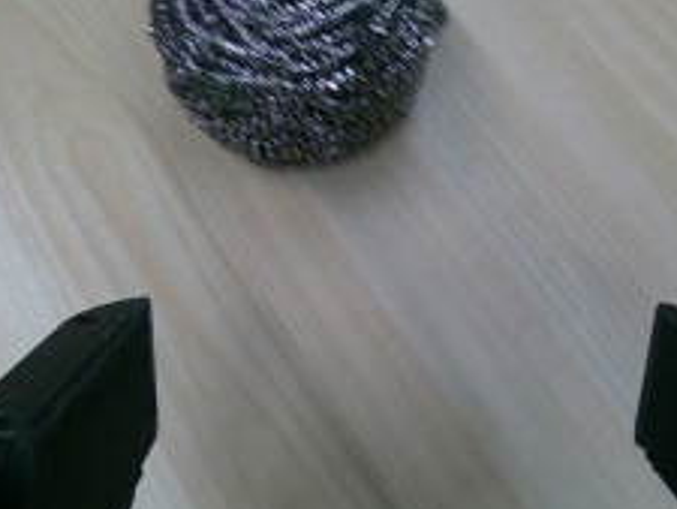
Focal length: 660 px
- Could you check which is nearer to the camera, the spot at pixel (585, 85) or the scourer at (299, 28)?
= scourer at (299, 28)
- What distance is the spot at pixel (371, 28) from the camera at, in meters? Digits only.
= 0.13
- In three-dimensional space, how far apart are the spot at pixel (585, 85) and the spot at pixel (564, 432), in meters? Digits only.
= 0.08
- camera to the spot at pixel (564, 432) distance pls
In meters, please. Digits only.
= 0.14
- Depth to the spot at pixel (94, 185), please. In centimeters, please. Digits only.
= 15
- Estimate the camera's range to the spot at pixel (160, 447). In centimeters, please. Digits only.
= 14
